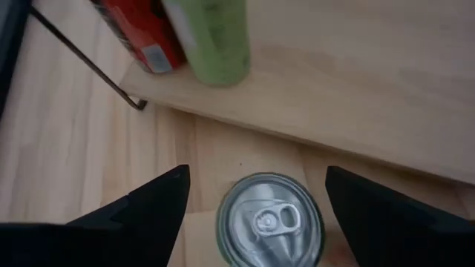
For the green Sprite can located at 271,221, what's the left/right correction for the gripper, in centimeters? Answer in a sentence. The side-to-side move that centers the gripper on the green Sprite can located at 271,221 is 0.7 centimetres to the right.
How far forward is the green Sprite can located at 271,221, measured from the fingertips along where the gripper points, in centimeters? Answer in a sentence. Only counting the approach direction, the green Sprite can located at 271,221 is forward of the fingertip plane by 0.8 centimetres.
Tell me whether the hand should shift up or down, as the wrist camera sees it, to point at the green Sprite can located at 271,221. Answer in a sentence. In this camera frame, the fingers aim at the green Sprite can located at 271,221 once they move down.
